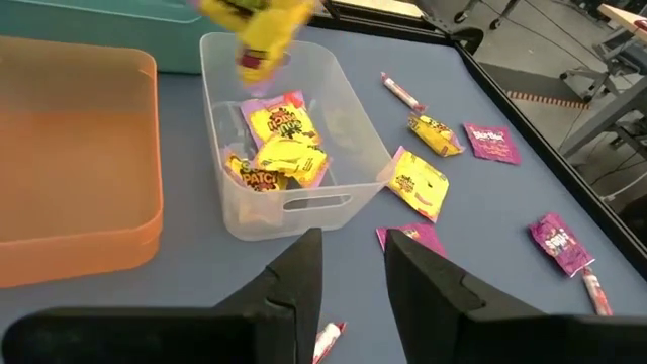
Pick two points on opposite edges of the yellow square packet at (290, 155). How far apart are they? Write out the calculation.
Physical span ≈ 6.5 cm
Edge pixels: (263, 145), (326, 170)
Span in the image = √((326 - 263)² + (170 - 145)²) = 68 px
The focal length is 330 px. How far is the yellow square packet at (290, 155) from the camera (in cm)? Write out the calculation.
Distance = focal length · physical span / span in the image = 330 · 6.5 / 68 = 31.5 cm
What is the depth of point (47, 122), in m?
0.289
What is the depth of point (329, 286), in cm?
27.9
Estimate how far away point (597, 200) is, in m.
0.468
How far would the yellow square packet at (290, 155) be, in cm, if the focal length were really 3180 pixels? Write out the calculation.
Distance = focal length · physical span / span in the image = 3180 · 6.5 / 68 = 304.0 cm
